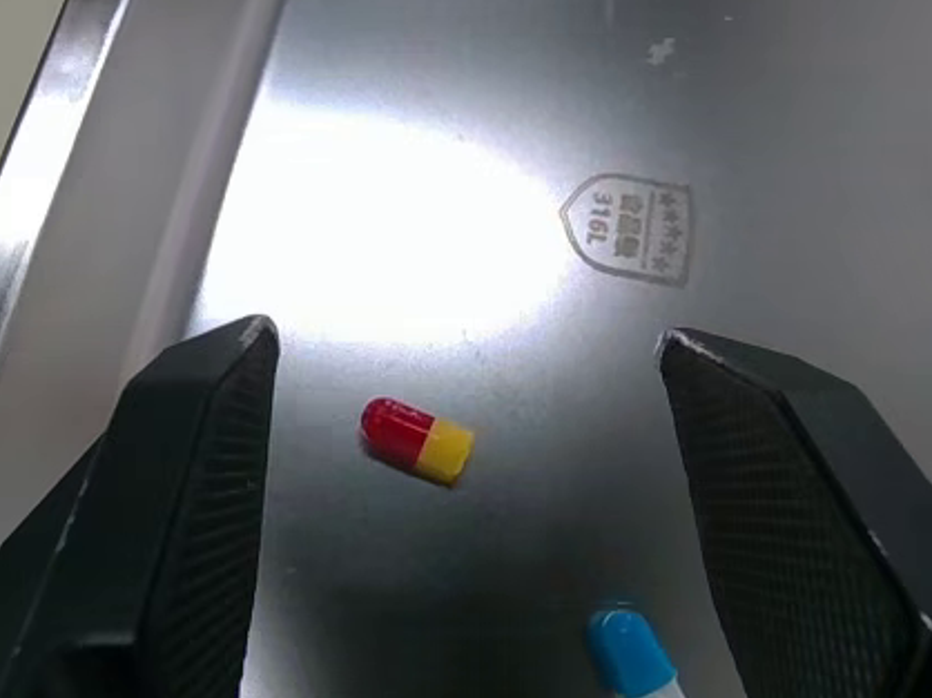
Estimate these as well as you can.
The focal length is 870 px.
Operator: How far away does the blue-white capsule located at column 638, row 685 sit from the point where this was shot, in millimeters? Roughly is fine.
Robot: 126 mm.
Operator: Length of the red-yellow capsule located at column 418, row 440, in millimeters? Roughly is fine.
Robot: Looks like 18 mm.
